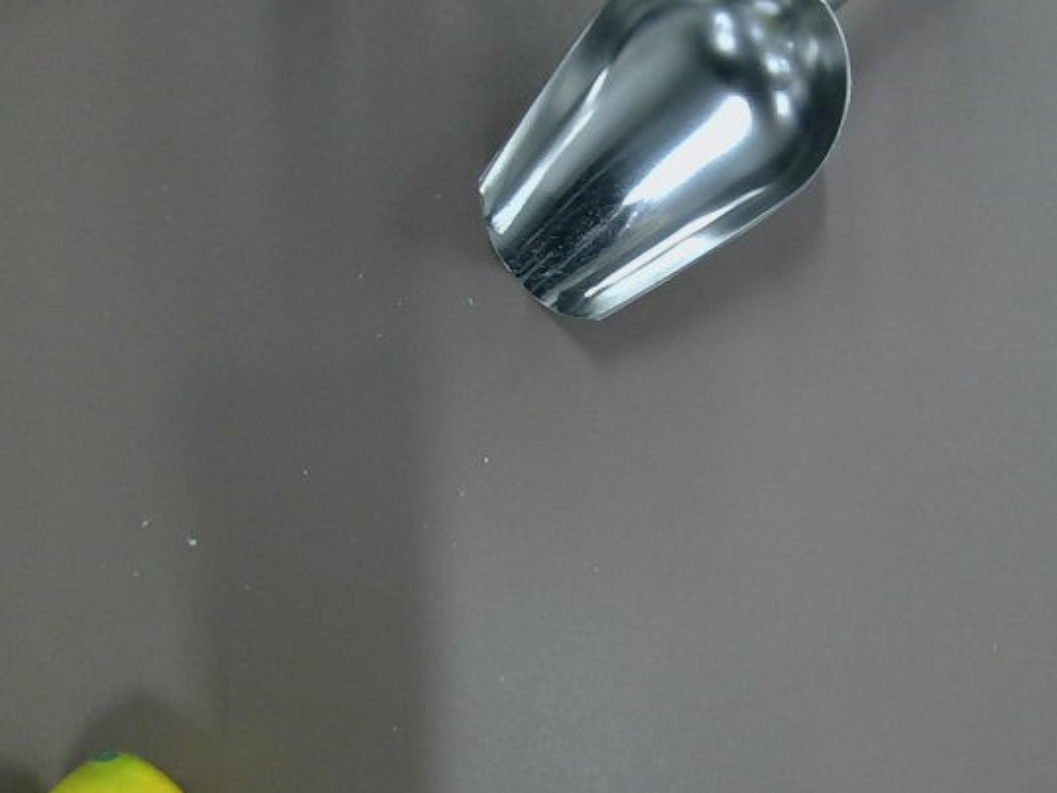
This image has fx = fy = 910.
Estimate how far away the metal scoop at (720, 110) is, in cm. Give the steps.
True size ≈ 9.6 cm
Opposite edges: (601, 11), (805, 181)
Size in the image = √((805 − 601)² + (181 − 11)²) = 266 px
Distance = focal length × true size ÷ size in the image = 910 × 9.6 ÷ 266 = 32.8 cm
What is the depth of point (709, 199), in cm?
33.9
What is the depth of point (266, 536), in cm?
35.8
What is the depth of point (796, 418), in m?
0.367
